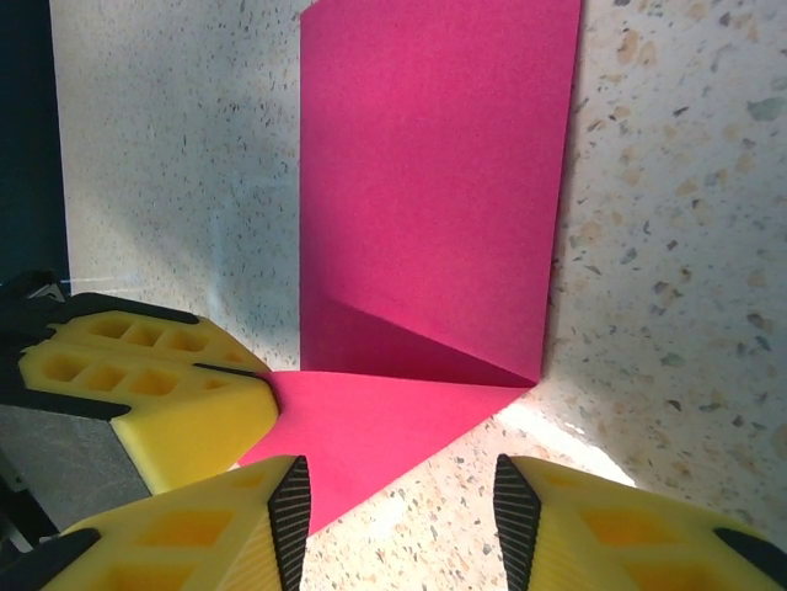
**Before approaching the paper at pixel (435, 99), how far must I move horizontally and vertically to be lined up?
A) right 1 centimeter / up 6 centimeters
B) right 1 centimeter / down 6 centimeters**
A)

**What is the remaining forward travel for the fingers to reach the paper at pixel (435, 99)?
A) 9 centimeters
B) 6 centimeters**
B)

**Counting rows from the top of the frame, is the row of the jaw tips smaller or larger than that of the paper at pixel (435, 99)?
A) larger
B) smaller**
A)

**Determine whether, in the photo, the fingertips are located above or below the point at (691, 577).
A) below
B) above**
B)

